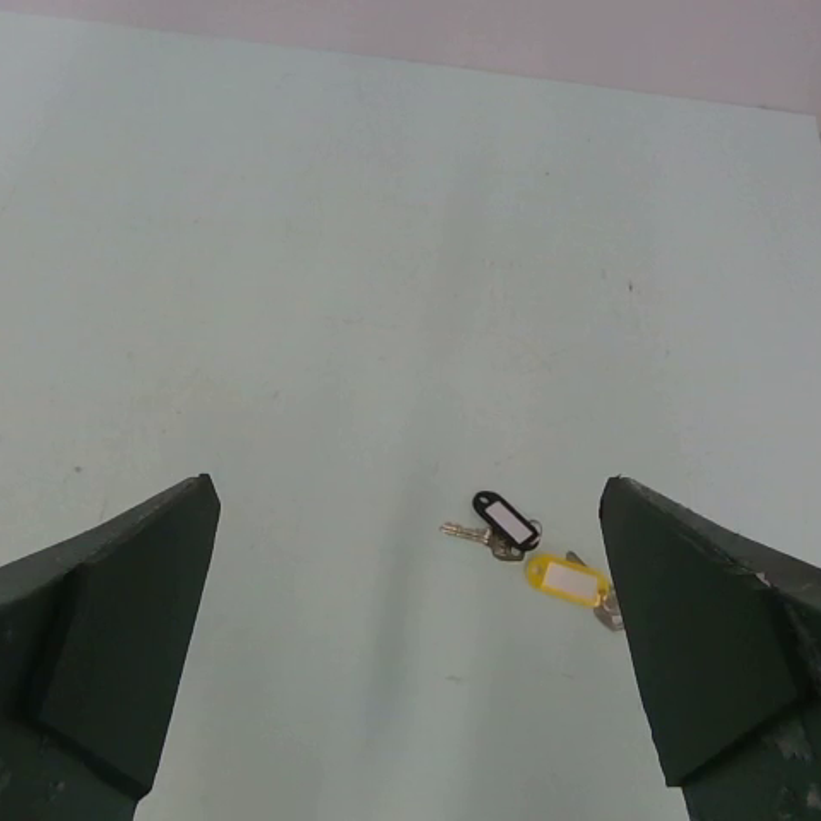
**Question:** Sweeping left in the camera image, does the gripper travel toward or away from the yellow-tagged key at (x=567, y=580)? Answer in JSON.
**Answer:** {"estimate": "away from"}

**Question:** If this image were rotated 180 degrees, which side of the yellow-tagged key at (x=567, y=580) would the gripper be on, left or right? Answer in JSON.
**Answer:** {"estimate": "right"}

